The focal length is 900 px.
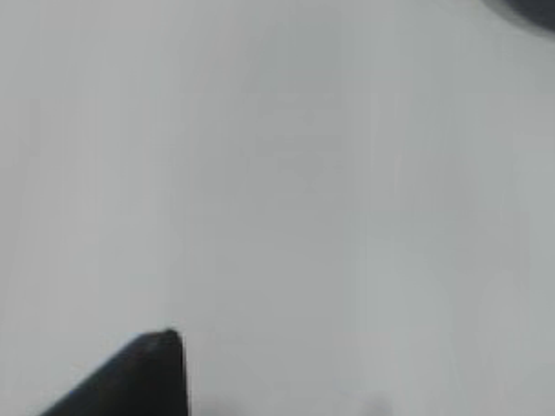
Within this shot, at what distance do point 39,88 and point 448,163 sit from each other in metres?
0.17

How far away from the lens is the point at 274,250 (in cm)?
32.5

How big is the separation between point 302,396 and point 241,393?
0.02 metres

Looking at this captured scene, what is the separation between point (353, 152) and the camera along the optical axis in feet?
1.13

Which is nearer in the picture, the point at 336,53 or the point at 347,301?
the point at 347,301

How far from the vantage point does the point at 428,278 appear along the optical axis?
0.31 m

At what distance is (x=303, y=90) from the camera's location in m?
0.37

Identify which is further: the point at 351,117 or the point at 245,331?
the point at 351,117

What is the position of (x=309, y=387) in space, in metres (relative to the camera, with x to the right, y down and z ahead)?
(0.011, 0.058, 0.295)

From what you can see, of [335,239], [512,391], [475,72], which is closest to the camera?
[512,391]

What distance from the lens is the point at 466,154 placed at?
1.106 ft

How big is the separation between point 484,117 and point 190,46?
12.9 cm

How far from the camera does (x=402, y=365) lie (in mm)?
294

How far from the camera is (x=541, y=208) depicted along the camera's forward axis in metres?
0.32

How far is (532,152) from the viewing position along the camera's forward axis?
1.094 feet

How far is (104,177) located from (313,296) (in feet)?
0.32

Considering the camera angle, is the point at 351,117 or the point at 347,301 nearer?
the point at 347,301

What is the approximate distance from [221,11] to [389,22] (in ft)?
0.24

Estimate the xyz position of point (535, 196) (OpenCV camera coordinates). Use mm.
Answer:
(95, -4, 323)

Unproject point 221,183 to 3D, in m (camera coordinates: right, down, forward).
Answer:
(-0.021, -0.009, 0.345)

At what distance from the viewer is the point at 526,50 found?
14.28 inches

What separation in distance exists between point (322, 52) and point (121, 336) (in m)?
0.14

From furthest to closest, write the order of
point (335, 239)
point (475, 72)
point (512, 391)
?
1. point (475, 72)
2. point (335, 239)
3. point (512, 391)
